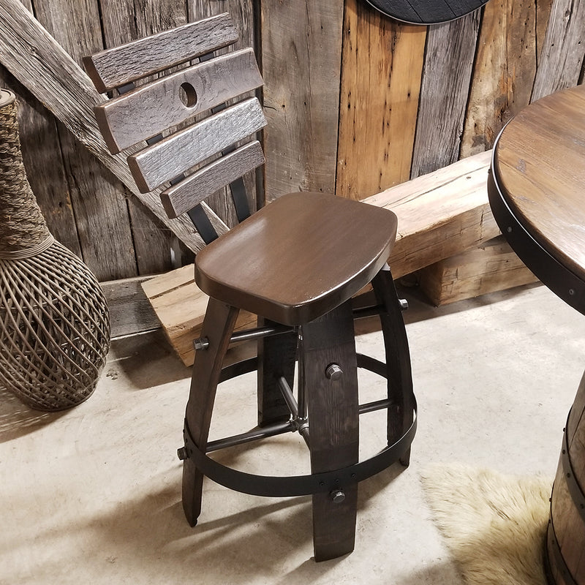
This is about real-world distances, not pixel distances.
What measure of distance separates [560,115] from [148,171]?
0.86m

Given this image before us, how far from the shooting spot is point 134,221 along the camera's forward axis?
2088 millimetres

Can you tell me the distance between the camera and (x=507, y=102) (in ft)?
7.61

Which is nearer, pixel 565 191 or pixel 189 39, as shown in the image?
pixel 565 191

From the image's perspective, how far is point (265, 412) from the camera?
5.89 ft

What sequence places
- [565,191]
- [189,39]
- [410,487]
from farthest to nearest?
[410,487] → [189,39] → [565,191]

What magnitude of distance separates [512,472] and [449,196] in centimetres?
97

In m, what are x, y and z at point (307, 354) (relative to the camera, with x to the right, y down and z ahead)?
(0.03, 0.12, 1.26)

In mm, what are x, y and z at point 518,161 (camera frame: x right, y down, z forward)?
(406, -236, 1121)

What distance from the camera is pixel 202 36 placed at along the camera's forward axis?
1.38m

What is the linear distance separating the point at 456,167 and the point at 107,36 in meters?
1.31

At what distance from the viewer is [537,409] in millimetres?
1919

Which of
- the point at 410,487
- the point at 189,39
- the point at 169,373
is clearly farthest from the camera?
the point at 169,373

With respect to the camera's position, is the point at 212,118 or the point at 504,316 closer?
the point at 212,118

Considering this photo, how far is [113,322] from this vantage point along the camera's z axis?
87.1 inches

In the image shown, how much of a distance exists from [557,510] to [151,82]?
1219 millimetres

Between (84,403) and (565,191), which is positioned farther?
(84,403)

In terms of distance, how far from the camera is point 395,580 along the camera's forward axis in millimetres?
1458

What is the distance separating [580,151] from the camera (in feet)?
3.84

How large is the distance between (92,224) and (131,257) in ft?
0.60

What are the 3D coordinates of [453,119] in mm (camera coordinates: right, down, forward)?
(585, -631, 2277)

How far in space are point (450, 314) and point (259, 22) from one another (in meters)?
1.22

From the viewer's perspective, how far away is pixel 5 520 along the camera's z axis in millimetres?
1600
